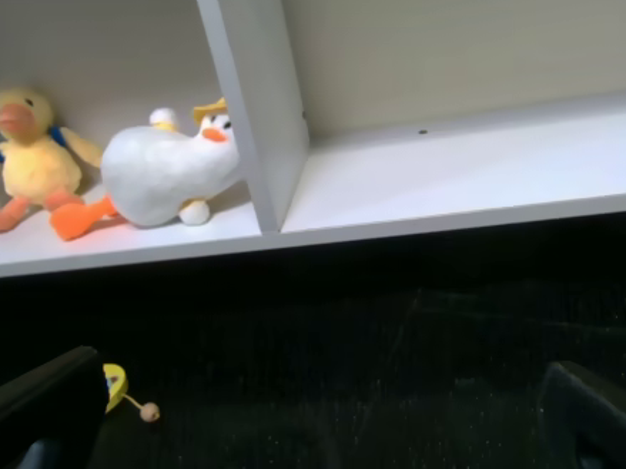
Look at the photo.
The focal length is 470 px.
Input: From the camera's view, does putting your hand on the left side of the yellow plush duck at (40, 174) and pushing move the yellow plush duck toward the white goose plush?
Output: Yes
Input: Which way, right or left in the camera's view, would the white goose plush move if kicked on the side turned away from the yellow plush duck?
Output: Left
